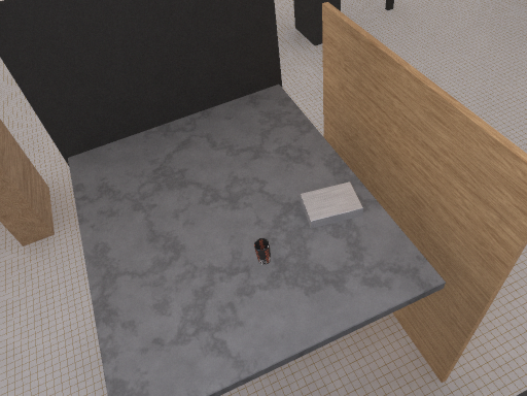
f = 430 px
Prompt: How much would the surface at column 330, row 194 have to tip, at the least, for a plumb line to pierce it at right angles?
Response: 0 deg.

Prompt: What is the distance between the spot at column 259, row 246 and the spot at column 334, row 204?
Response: 22 centimeters.

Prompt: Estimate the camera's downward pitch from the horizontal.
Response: 48 deg.

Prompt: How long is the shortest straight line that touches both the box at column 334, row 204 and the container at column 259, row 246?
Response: 12 centimeters.

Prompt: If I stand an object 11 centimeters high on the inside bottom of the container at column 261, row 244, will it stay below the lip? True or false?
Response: False.

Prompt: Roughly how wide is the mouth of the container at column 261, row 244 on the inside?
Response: 3 centimeters.

